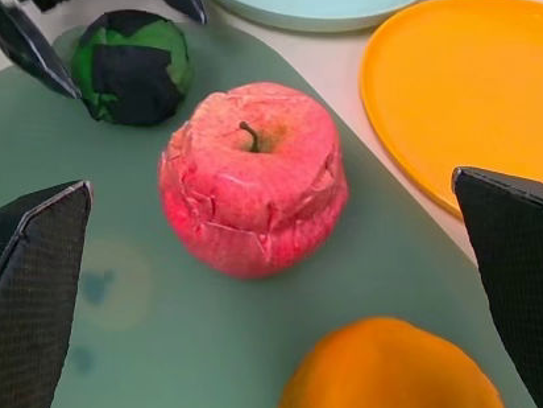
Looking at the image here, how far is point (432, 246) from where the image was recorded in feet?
0.839

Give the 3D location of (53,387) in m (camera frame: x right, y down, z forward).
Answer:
(-0.033, 0.028, 0.078)

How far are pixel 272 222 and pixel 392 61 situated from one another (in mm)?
179

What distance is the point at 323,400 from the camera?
0.162 metres

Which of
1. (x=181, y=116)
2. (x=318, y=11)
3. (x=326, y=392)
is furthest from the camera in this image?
(x=318, y=11)

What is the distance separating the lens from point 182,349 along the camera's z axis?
213mm

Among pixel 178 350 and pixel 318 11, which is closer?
pixel 178 350

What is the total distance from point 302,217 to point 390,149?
0.096 m

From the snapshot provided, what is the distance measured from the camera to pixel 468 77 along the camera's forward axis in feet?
1.069

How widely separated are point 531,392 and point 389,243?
0.172m

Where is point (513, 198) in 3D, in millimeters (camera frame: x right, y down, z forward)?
(38, -1, 85)

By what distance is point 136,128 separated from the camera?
275 mm

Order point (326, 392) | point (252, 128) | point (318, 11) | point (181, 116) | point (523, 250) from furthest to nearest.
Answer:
1. point (318, 11)
2. point (181, 116)
3. point (252, 128)
4. point (326, 392)
5. point (523, 250)

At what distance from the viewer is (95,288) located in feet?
0.733

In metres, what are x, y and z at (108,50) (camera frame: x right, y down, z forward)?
(-0.076, -0.072, 0.234)

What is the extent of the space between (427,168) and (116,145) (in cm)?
16.3

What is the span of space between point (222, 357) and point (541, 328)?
0.500 feet

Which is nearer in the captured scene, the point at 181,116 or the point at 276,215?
the point at 276,215

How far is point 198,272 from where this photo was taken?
0.234 metres

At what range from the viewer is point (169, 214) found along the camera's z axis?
0.207 meters

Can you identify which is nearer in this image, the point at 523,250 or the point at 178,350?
the point at 523,250

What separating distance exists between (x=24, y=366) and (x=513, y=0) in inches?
14.96

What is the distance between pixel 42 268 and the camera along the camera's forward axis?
0.074 m
